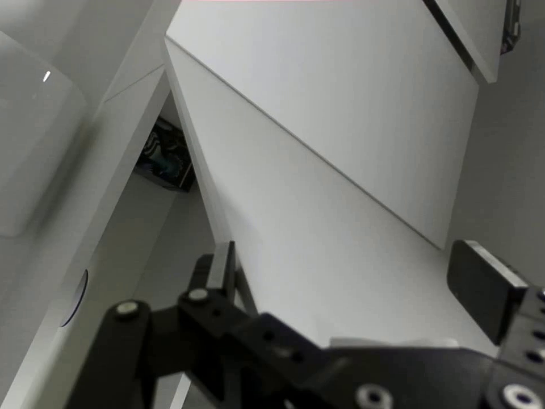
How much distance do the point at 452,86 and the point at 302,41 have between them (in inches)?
18.48

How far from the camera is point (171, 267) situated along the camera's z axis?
26.37 inches

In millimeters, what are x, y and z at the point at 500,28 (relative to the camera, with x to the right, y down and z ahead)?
(527, -409, 912)

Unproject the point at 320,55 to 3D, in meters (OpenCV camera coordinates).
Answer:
(0.073, -0.229, 0.599)

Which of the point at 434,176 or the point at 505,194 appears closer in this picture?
the point at 434,176

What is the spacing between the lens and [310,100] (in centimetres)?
58.8

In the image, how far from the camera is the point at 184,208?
2.369ft

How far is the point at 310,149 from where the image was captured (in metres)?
0.59

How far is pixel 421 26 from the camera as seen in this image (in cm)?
78.5

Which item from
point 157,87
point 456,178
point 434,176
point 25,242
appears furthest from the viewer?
point 456,178

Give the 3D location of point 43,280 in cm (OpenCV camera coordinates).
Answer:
(-27.3, 9.1, 46.0)

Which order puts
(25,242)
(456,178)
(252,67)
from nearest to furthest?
(252,67) < (25,242) < (456,178)

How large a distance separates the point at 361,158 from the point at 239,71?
0.27 metres

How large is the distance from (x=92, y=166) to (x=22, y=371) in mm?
263

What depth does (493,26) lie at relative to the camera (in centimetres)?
88.9

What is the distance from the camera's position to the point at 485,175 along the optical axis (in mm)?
957

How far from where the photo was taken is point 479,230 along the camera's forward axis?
3.000 feet

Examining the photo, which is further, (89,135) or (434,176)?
(434,176)

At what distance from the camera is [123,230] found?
2.342 ft

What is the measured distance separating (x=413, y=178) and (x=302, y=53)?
35.6 cm

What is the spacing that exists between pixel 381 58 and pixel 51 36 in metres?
0.56

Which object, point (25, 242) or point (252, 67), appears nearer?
point (252, 67)

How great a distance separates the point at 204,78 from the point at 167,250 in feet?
1.23
